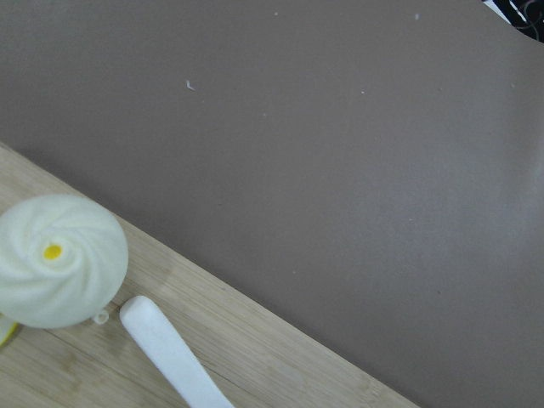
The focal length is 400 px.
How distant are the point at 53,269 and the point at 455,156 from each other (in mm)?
290

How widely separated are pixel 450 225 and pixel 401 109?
98 mm

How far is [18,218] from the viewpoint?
6.35 inches

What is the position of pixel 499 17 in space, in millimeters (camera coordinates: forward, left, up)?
(383, -221, 184)

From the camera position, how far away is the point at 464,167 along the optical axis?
31.8 cm

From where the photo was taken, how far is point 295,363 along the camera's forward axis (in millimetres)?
219

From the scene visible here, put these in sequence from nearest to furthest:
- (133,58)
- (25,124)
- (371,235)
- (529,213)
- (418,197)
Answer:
1. (25,124)
2. (133,58)
3. (371,235)
4. (418,197)
5. (529,213)

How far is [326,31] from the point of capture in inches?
12.03

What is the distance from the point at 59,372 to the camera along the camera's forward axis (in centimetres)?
18.0

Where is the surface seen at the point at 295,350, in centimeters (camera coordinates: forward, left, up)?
(22.1, -1.3, -8.1)

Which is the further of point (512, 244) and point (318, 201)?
point (512, 244)

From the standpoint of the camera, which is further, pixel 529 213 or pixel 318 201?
pixel 529 213

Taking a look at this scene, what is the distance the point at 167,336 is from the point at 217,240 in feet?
0.22

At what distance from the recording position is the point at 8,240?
156mm

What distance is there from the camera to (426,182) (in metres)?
0.30

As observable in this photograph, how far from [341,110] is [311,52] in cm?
5.0

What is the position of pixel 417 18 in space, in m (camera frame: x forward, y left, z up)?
(0.344, -0.127, 0.164)

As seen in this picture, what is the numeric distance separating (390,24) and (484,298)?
232 mm

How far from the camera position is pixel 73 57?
0.774 ft

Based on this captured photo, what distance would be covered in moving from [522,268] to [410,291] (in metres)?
0.11

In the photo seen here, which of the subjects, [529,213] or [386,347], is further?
[529,213]

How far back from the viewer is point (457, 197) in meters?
0.31

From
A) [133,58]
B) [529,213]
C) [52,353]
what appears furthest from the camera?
[529,213]
